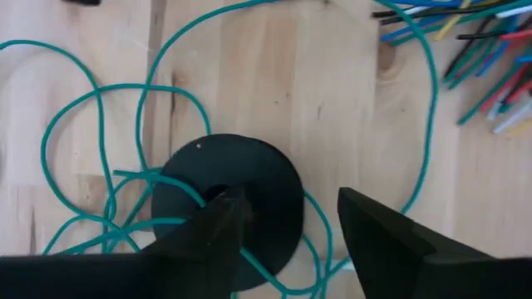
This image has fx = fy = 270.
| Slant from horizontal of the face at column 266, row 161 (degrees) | 11 |
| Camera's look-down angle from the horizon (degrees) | 84 |
